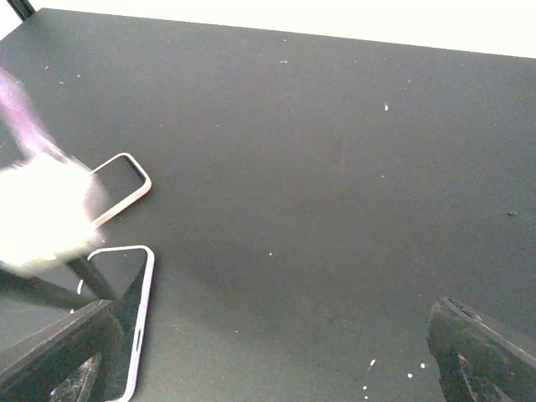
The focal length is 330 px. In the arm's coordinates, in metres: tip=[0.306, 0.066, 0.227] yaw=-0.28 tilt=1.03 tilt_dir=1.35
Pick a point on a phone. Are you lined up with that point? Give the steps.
Phone: at (123, 177)
Where the gripper would land if lowered vertically: (299, 380)
Gap right in the image ≈ -0.212 m
Gap up in the image ≈ 0.225 m
Image right, in the arm's axes = (cos(yaw), sin(yaw)) = (cos(-0.28), sin(-0.28)) = (0.961, -0.276)
Image up, in the arm's axes = (-sin(yaw), cos(yaw)) = (0.276, 0.961)
Move = gap right × image right + gap up × image up = -0.212 × (0.961, -0.276) + 0.225 × (0.276, 0.961) = (-0.142, 0.275) m
New position = tip + move = (0.306, 0.066) + (-0.142, 0.275) = (0.164, 0.341) m
Distance to move = √((-0.142)² + 0.275²) = 0.309 m
Lined up (within 0.02 m)? 0.309 ≥ 0.02, so no
